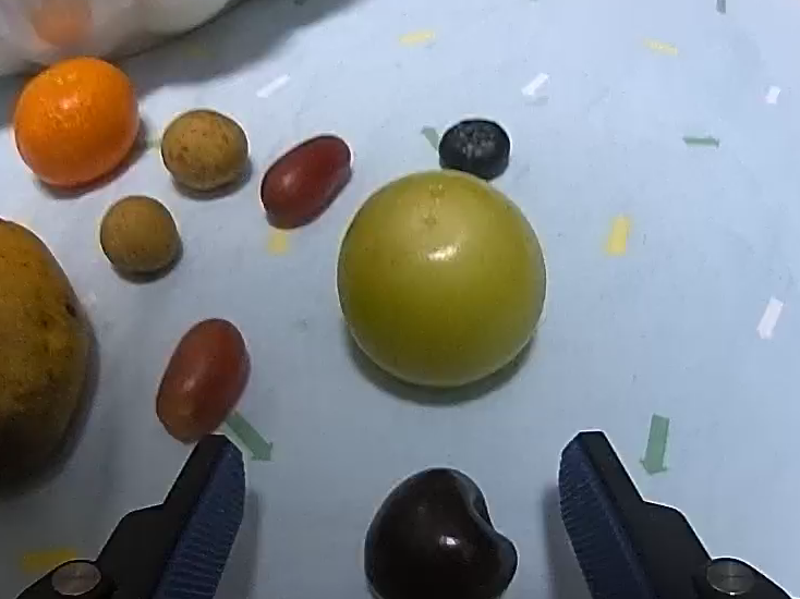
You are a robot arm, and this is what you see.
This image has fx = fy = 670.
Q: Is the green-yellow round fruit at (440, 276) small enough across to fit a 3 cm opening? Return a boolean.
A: false
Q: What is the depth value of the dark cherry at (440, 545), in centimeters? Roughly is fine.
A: 11 cm
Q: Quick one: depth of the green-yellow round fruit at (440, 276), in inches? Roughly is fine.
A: 5 in
